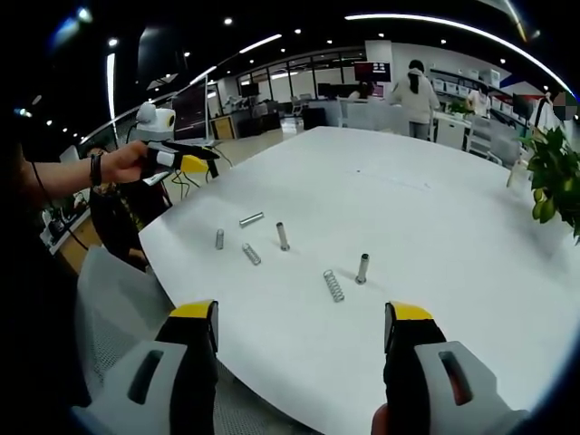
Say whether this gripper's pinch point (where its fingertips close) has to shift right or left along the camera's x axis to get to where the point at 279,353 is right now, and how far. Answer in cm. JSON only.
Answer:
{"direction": "left", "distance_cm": 2.7}

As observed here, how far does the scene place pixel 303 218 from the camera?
1.364ft

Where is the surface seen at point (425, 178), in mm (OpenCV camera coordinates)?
(399, -132, 491)

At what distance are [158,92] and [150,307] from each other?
674.6 cm

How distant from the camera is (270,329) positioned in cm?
23.4

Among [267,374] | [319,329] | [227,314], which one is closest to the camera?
[267,374]

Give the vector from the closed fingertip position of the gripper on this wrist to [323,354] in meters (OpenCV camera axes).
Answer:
(0.029, 0.105, 0.071)

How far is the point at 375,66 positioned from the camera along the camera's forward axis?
2.213 m

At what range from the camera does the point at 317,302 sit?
260mm

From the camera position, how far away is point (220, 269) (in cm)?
33.0

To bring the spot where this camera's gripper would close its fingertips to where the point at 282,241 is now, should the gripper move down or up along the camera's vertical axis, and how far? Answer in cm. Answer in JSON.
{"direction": "up", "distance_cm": 2.6}

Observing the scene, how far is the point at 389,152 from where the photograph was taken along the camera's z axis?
679 millimetres

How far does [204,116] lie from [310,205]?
1.501ft

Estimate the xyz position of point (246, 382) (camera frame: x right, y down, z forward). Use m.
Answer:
(-0.063, 0.204, 0.172)

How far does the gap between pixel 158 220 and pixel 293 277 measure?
0.509 m

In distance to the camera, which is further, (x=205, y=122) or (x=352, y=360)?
(x=205, y=122)

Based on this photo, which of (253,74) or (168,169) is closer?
(168,169)

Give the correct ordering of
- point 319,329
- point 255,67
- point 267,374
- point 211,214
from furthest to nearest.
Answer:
point 255,67 → point 211,214 → point 319,329 → point 267,374

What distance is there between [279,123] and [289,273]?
18.016 ft

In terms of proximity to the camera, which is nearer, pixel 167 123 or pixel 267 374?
pixel 267 374

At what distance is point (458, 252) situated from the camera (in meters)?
0.271

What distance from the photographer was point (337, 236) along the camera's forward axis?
0.359 metres

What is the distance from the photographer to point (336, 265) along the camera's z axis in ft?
1.008

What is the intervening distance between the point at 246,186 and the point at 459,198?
0.650 m

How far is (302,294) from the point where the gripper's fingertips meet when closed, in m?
0.156

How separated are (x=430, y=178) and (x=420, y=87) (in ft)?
6.791

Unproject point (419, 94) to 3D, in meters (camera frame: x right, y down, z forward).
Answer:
(1.460, -1.519, 1.572)
